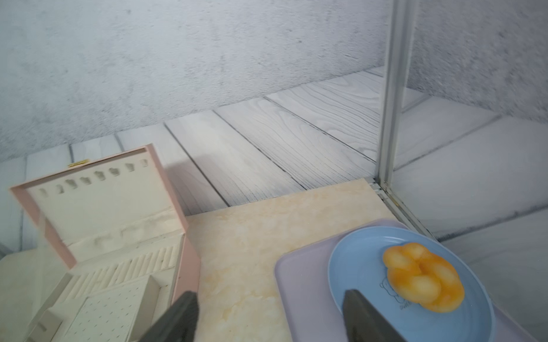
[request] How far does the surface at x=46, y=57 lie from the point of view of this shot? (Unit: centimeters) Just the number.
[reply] 40.6
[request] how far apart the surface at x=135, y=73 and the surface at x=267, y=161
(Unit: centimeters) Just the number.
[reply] 34.2
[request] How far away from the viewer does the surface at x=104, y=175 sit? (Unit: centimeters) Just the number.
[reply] 34.0
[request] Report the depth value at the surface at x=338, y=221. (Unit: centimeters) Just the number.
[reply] 41.4
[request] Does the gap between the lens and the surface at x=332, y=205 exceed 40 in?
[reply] Nope.
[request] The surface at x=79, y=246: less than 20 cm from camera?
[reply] Nope.
